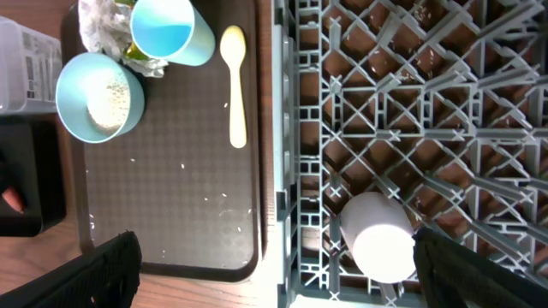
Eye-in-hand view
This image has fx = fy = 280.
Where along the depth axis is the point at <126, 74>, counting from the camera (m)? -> 0.364
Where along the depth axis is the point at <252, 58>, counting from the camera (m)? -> 0.360
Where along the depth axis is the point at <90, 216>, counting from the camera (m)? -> 0.441
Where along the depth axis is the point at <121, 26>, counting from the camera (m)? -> 0.357
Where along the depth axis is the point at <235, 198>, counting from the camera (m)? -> 0.385
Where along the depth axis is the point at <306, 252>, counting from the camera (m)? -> 0.369
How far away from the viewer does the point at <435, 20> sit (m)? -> 0.309
